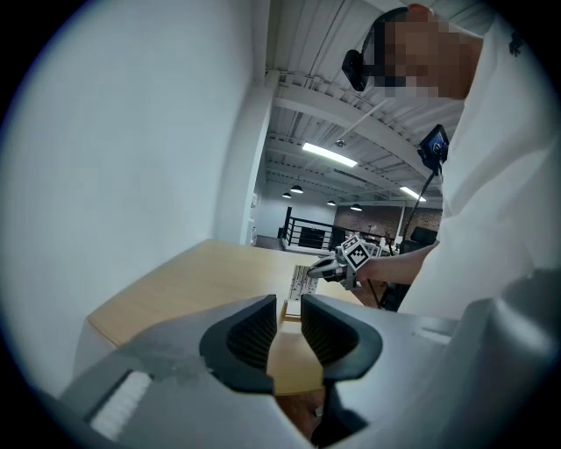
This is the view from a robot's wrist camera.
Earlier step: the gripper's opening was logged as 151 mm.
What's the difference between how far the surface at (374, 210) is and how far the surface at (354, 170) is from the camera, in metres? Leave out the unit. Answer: 0.53
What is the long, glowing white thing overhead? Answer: A ceiling light
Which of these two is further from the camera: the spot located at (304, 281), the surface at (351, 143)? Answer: surface at (351, 143)
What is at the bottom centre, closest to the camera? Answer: Black gripper fingers
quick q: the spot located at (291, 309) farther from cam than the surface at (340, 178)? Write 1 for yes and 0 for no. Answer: 0
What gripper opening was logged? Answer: The logged gripper opening was 151 mm.
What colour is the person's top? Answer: White
